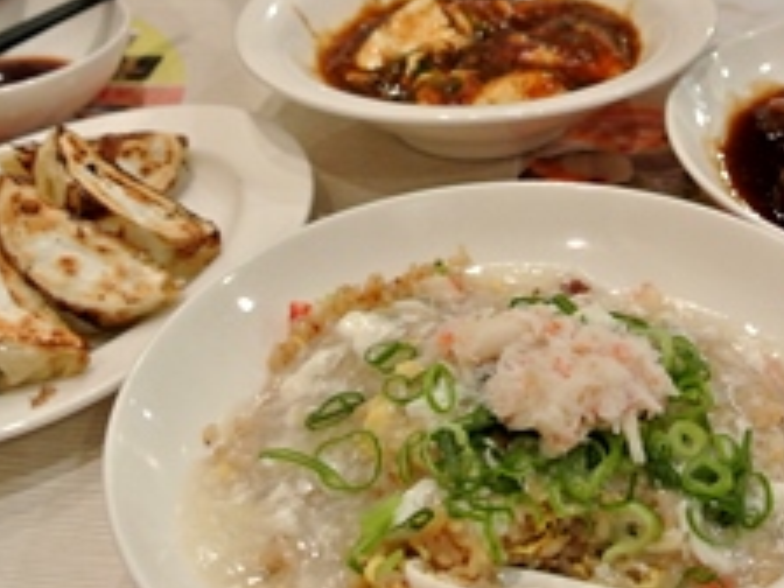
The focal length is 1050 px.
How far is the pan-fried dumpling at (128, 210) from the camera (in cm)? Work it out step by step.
Edge pixels: (52, 139), (220, 250)
Actual size: about 6.7 cm
Size in pixels = sqrt((220 - 52)^2 + (250 - 139)^2) = 201 px
Distance = focal length * actual size / size in pixels = 1050 * 6.7 / 201 = 35.0 cm
